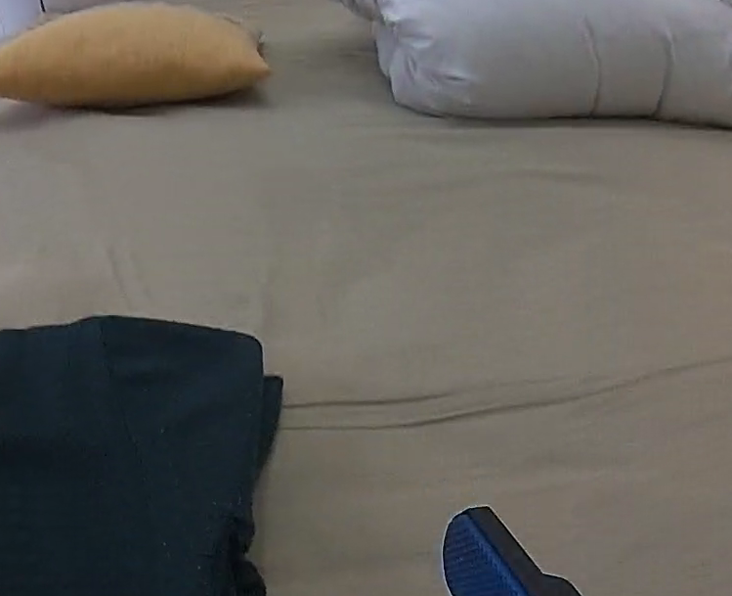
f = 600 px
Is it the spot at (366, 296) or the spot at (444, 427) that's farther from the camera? the spot at (366, 296)
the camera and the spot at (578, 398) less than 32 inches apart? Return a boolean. true
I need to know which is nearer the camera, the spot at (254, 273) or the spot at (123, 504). the spot at (123, 504)
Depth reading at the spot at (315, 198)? 20.8 inches
